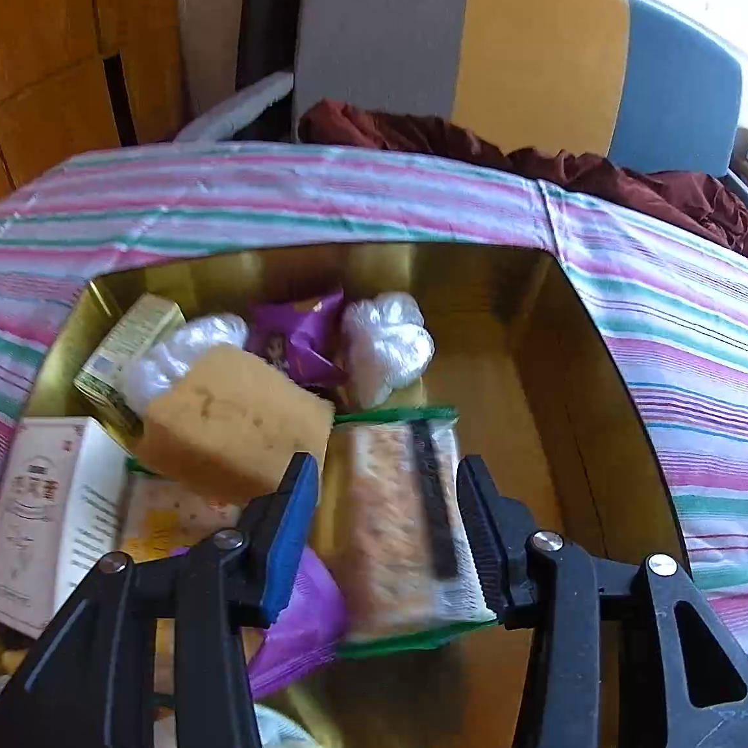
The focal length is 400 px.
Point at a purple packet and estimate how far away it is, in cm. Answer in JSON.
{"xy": [295, 336], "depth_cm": 18.9}
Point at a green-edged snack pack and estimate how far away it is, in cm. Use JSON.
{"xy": [407, 579], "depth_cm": 12.5}
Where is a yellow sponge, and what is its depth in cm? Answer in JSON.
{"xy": [226, 430], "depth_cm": 13.8}
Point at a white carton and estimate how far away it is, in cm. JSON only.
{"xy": [71, 511], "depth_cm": 10.6}
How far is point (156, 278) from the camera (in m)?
0.202
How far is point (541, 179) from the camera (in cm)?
39.2
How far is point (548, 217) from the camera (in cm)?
33.0
